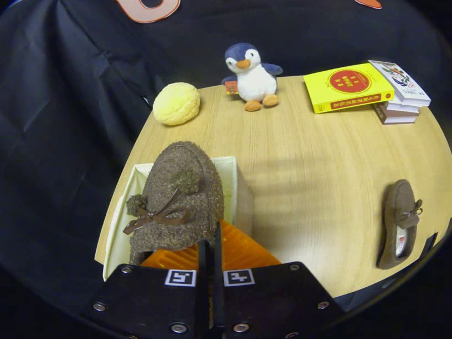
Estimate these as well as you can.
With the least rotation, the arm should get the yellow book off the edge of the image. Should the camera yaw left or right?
left
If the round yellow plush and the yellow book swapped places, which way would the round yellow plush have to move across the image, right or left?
right
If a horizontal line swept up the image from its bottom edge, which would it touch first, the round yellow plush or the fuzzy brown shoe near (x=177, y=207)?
the fuzzy brown shoe
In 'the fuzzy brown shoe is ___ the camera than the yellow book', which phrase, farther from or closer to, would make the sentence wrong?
farther from
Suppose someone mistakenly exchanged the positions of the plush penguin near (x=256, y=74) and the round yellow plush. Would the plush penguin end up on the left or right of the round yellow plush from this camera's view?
left
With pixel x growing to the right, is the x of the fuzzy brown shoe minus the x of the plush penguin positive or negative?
negative
